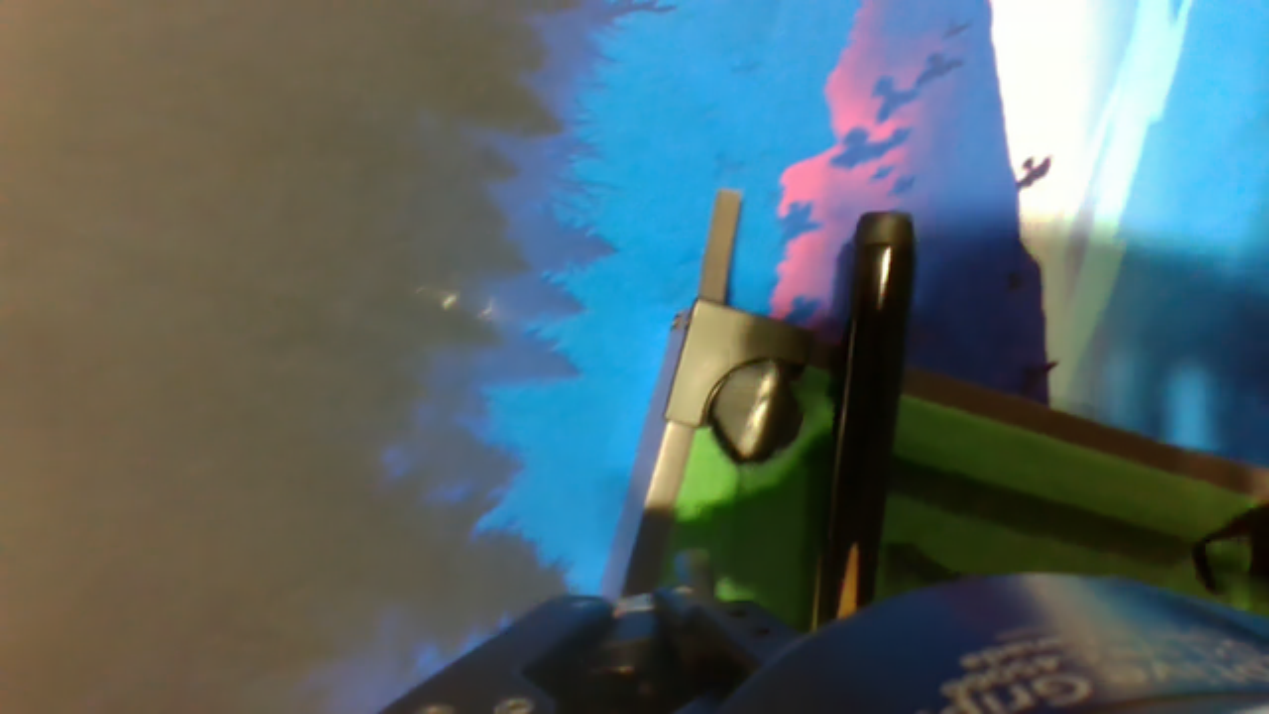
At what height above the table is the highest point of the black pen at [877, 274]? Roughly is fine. Around 9 centimeters
